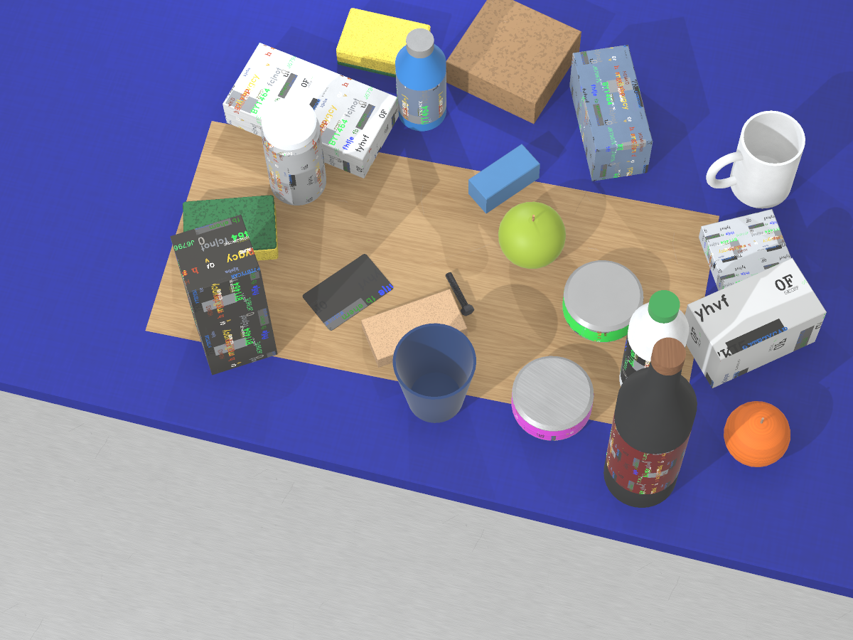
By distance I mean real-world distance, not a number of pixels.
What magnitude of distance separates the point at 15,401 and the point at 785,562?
55.93 inches

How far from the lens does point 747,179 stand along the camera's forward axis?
2080 mm

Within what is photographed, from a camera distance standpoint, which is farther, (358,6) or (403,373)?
(358,6)

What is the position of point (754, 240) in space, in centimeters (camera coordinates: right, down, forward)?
(35.5, -8.6, 207.3)

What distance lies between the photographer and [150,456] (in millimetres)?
2907

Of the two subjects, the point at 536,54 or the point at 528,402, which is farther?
the point at 536,54

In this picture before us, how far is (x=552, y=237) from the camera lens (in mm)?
2043

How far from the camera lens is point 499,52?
2.162m

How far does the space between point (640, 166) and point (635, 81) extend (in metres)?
0.093

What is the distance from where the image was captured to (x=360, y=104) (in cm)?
213.7

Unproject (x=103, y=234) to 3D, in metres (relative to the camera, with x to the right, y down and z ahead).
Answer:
(-0.357, -0.095, 2.119)

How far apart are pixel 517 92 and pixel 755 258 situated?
1.063ft

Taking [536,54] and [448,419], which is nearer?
[448,419]

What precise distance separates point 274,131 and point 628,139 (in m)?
0.385

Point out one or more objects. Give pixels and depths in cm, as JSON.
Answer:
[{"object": "bolt", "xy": [459, 295], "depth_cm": 206.9}]

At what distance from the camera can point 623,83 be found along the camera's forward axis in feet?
6.929

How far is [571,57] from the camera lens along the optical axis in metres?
2.187

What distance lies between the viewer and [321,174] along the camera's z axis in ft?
6.888
